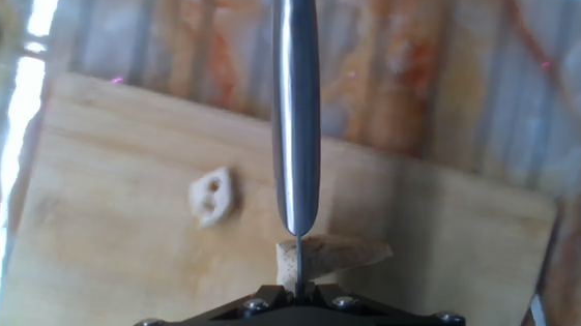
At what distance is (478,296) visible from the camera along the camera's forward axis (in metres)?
0.306

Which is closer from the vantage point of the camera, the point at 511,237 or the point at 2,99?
the point at 511,237

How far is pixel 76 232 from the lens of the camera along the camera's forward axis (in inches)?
12.14

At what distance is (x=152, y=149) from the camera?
1.003 feet

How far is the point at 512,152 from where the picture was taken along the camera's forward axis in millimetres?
318

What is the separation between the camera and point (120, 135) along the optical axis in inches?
12.05

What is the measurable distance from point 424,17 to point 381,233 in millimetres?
149

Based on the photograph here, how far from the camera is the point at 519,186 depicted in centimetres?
31.8

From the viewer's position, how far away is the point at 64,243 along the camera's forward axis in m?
0.309

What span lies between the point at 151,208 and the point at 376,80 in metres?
0.172

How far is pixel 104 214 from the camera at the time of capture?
12.11 inches

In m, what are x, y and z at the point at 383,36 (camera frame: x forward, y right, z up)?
(0.317, 0.064, 0.086)

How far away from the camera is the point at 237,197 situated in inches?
12.03

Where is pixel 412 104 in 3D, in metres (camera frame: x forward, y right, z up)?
(0.318, 0.084, 0.041)

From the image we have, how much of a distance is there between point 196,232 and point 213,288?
0.038 m

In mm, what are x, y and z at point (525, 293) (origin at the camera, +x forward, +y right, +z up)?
(305, 155, -86)

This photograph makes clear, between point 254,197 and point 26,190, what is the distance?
0.156 m

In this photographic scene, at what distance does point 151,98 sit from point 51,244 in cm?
11.4

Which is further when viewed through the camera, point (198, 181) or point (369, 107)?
point (369, 107)

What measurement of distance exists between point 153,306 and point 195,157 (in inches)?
3.94
